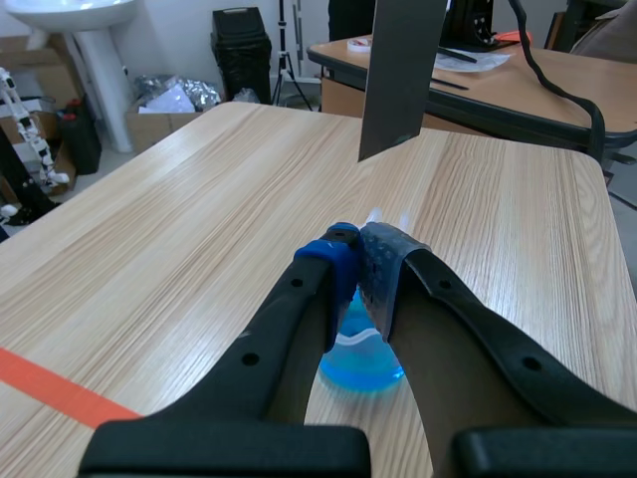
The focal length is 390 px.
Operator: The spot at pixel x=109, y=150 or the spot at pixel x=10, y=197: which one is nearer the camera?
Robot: spot at pixel x=10, y=197
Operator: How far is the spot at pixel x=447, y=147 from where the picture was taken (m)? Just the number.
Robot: 0.563
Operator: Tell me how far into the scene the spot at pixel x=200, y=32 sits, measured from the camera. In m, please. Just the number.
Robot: 2.266
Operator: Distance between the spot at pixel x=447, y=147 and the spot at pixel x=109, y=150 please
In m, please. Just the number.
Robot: 2.260
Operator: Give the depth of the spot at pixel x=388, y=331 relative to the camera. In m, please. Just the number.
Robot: 0.113
